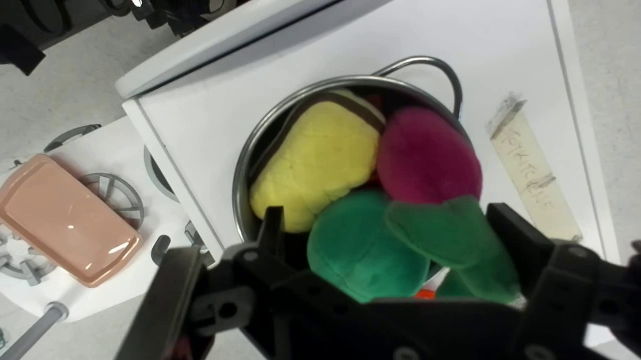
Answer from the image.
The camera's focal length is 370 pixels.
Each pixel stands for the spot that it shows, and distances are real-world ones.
The direct distance between the point at 59,178 and the point at 590,233 works out to 27.1 in.
The point at 484,269 lies at roughly 4.8 in from the camera.
Between the point at 59,178 and the point at 590,233, the nearer to the camera turns out to be the point at 590,233.
Straight-line distance, the point at 285,327 to the point at 96,95: 44.5 in.
